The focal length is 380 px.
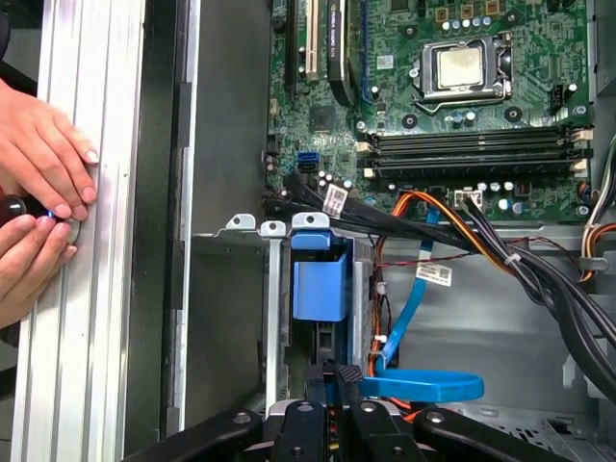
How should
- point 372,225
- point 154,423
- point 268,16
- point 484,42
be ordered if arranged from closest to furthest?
point 154,423 → point 372,225 → point 484,42 → point 268,16

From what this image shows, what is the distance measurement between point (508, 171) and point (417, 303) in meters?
0.117

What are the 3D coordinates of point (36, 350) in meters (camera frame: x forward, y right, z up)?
(0.415, -0.298, -0.126)

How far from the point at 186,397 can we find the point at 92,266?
0.938 feet

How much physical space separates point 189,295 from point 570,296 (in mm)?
200

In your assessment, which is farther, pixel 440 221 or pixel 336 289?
pixel 440 221

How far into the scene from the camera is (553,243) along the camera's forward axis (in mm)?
274

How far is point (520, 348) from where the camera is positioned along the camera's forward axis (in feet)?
0.957

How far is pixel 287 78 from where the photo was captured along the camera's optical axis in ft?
1.095

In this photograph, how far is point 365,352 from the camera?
197 millimetres

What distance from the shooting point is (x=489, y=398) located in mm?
296

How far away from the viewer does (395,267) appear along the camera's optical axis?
0.318 metres

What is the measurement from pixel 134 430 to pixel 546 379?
28.4cm

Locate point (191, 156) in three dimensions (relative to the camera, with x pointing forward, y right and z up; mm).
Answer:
(183, -55, 39)

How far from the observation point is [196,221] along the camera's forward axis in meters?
0.191

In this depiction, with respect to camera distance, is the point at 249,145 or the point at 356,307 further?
the point at 249,145

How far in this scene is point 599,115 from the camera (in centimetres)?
28.0

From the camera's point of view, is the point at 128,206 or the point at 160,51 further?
the point at 128,206

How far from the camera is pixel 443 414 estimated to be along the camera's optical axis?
10.2cm

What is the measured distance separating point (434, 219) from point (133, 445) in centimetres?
21.7

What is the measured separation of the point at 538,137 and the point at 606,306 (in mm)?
126

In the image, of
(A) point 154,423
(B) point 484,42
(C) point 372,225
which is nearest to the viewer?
(A) point 154,423

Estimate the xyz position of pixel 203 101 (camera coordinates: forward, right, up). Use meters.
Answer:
(0.196, -0.053, 0.070)
